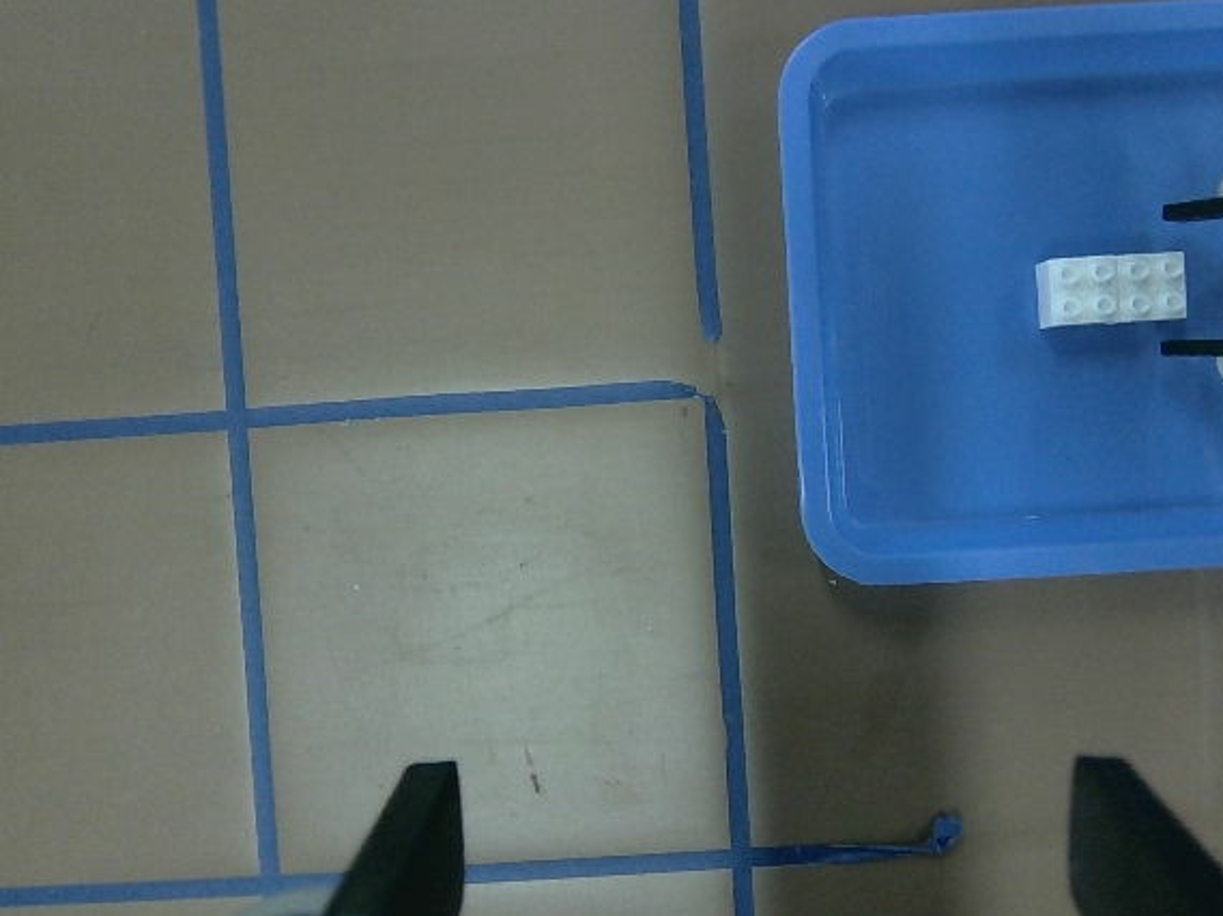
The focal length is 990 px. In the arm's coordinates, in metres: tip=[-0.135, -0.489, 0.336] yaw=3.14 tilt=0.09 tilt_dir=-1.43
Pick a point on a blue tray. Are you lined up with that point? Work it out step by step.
Blue tray: at (961, 149)
Where the gripper would land: (727, 510)
Offset right in the picture ≈ 0.119 m
Offset up in the picture ≈ 0.180 m
Picture right, in the arm's axes = (cos(yaw), sin(yaw)) = (cos(3.14), sin(3.14)) = (-1.000, 0.002)
Picture up, in the arm's axes = (-sin(yaw), cos(yaw)) = (-0.002, -1.000)
Move = offset right × picture right + offset up × picture up = 0.119 × (-1.000, 0.002) + 0.180 × (-0.002, -1.000) = (-0.119, -0.180) m
New position = tip + move = (-0.135, -0.489) + (-0.119, -0.180) = (-0.254, -0.669) m
Distance to move = √((-0.119)² + (-0.180)²) = 0.216 m
Lined up (within 0.02 m)? 0.216 ≥ 0.02, so no
